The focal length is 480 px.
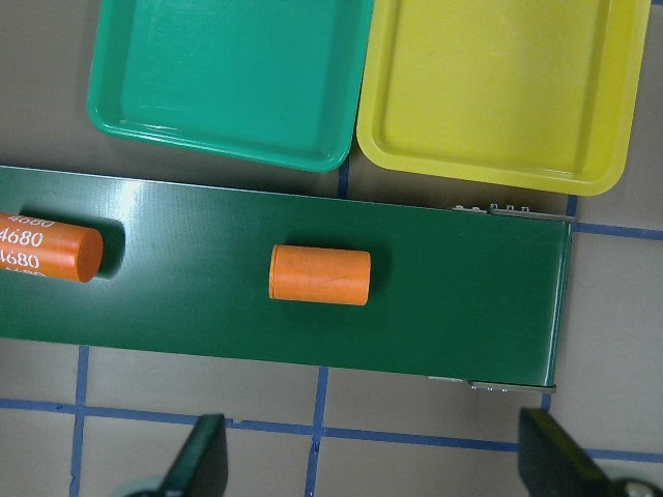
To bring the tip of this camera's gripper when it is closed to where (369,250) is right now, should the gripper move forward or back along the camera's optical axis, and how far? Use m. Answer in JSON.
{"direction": "forward", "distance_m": 0.267}

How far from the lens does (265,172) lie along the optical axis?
1.596 feet

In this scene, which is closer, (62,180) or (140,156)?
(62,180)

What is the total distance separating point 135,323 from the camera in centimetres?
42.7

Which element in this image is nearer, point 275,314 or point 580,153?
point 275,314

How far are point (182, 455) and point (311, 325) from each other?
31.2 centimetres

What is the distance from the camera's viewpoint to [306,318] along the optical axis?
1.414 feet

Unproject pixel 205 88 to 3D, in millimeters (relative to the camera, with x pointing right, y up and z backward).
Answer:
(-126, 158, -476)

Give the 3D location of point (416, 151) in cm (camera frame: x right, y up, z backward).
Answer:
(8.4, 9.8, -48.6)

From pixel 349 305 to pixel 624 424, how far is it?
1.113ft

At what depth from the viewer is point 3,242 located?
1.282ft

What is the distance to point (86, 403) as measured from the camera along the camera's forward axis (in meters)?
0.501

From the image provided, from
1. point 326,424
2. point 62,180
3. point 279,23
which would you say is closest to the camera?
point 62,180

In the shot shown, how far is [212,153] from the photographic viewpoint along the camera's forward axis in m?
0.457

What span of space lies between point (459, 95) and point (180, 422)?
442 mm

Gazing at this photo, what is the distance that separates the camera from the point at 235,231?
42.4cm

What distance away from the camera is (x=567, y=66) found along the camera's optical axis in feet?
1.585

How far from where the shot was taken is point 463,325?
0.432m

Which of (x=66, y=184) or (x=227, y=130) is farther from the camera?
(x=227, y=130)

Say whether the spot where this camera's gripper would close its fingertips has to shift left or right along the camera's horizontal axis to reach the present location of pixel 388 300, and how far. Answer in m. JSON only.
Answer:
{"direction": "right", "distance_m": 0.038}

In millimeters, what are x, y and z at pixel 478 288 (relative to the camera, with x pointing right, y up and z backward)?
(129, -36, -430)

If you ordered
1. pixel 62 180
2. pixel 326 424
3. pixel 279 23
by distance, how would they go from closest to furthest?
pixel 62 180 → pixel 279 23 → pixel 326 424

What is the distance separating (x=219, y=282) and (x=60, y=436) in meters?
0.260

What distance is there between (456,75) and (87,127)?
371mm

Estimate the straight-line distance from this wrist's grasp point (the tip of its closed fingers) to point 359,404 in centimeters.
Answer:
36.3

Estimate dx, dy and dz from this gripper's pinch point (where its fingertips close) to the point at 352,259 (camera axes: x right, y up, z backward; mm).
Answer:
(4, 49, -242)

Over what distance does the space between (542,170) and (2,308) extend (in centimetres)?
52.5
